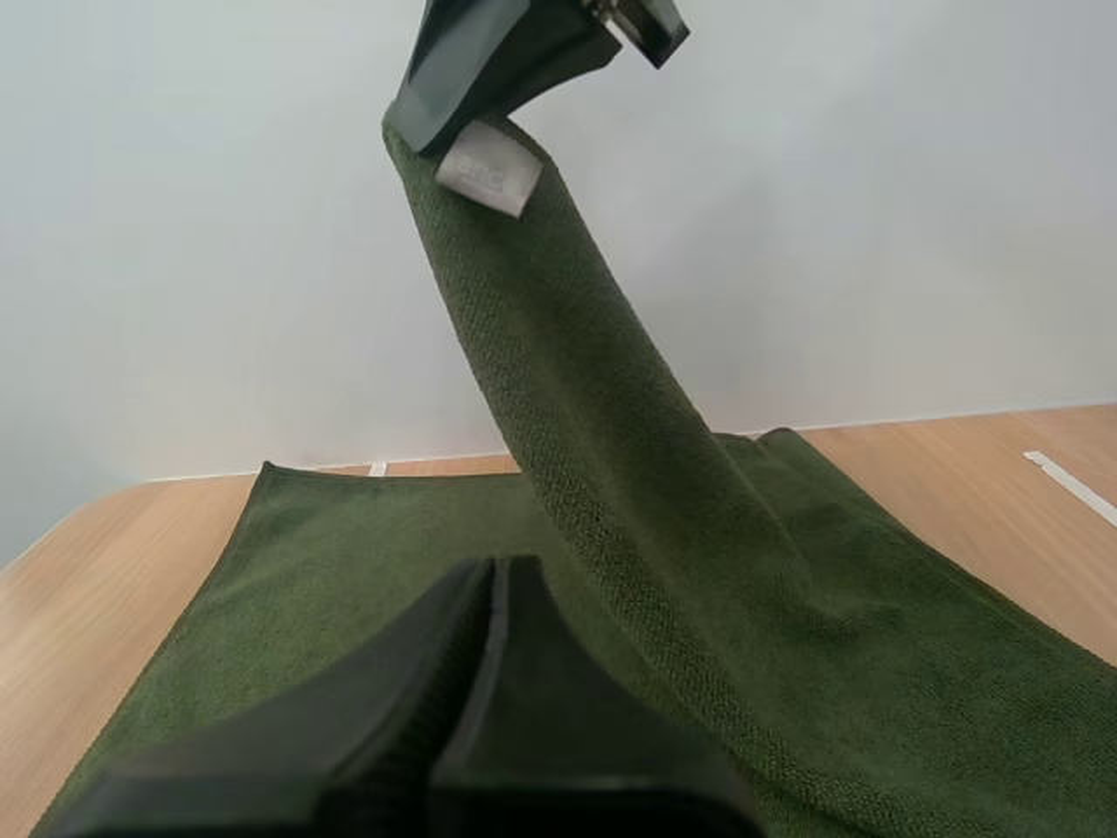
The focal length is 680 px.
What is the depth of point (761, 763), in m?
0.26
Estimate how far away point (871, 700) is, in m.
0.28
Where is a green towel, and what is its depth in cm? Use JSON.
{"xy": [885, 699], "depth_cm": 28.0}
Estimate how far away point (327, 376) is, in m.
0.47
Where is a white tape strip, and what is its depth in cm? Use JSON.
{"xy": [1053, 470], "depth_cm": 42.1}
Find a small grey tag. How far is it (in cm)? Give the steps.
Position in the image: (486, 166)
Edges: (451, 148), (532, 189)
Span in the image = sqrt((532 - 451)^2 + (189 - 148)^2) = 91 px
Physical span ≈ 3.0 cm
Depth = focal length * physical span / span in the image = 680 * 3.0 / 91 = 22.4 cm
